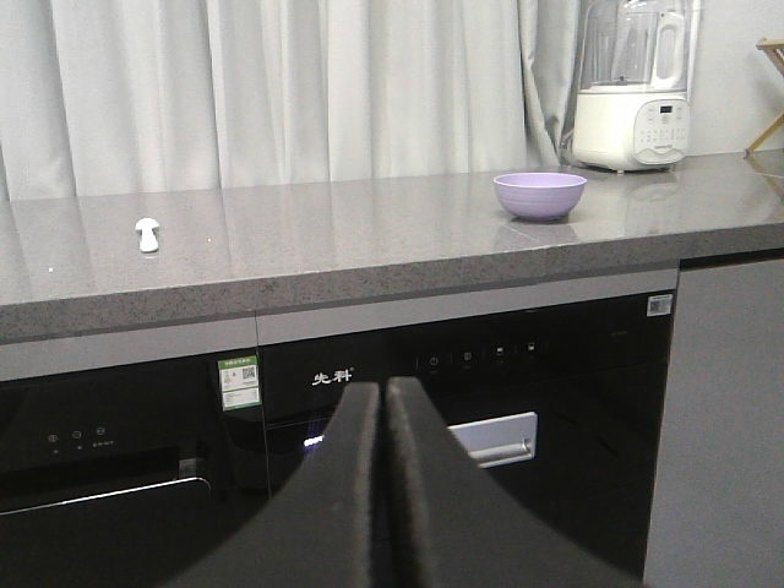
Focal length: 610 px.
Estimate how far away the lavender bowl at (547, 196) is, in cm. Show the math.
Real size ≈ 11.4 cm
Opposite edges: (497, 196), (580, 196)
Apparent size = 580 − 497 = 83 px
Distance = focal length × real size ÷ apparent size = 610 × 11.4 ÷ 83 = 83.8 cm
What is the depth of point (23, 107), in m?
1.13
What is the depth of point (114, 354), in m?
0.67
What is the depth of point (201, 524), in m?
0.76
